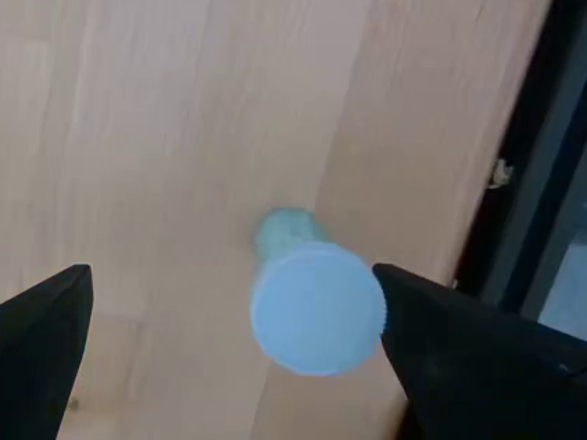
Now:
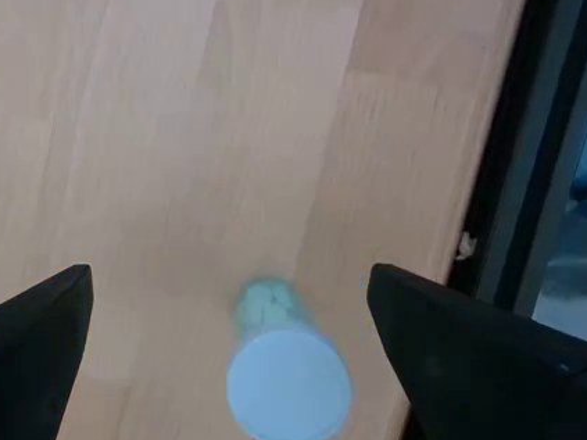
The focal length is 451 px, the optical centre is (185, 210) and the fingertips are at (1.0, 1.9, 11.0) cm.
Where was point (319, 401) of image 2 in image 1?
[351, 325]
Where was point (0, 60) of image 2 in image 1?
out of view
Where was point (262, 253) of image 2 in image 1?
[280, 185]
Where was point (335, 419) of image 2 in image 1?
[367, 341]
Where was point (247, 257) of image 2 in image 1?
[264, 190]
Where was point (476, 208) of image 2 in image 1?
[514, 135]
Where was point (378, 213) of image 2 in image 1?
[406, 139]
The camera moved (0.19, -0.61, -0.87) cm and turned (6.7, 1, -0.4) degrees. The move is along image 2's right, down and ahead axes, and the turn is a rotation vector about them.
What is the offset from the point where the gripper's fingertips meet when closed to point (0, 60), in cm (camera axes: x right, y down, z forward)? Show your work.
Same point in image 1: out of view, so can't triangulate
Depth ≈ 16.2 cm
Right of the camera = (x - centre x) * depth / focal length = (0 - 185) * 16.2 / 451 = -6.6 cm
Down from the camera = (y - centre y) * depth / focal length = (60 - 210) * 16.2 / 451 = -5.4 cm
Offset = (right, down, depth) - fingertips = (-6.6, -5.4, 16.2) - (1.0, 1.9, 11.0) = (-7.6, -7.3, 5.2) cm
Is that point where the fingertips would close? no
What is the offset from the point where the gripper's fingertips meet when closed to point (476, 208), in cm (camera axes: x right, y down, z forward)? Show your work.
Same point in image 1: (514, 135)
Lens distortion: small
Without the rotation = (514, 135) rotated by (-6.7, -1, 0.4) degrees = (499, 191)
Shift in x = 499 - 476 = 23 px
Pixels from centre = 499 - 185 = 314 px
Depth = (focal length * move right - pixels from centre * move ahead) / shift = (451 * 0.19 - 314 * (-0.87)) / 23 = (85.69 - (-273.18)) / 23 = 358.87 / 23 = 15.6 cm
Right of the camera ≈ 10.2 cm
Down from the camera ≈ 0.0 cm
Offset = (right, down, depth) - fingertips = (10.2, 0.0, 15.6) - (1.0, 1.9, 11.0) = (9.2, -1.9, 4.6) cm
Is that point where the fingertips would close? no
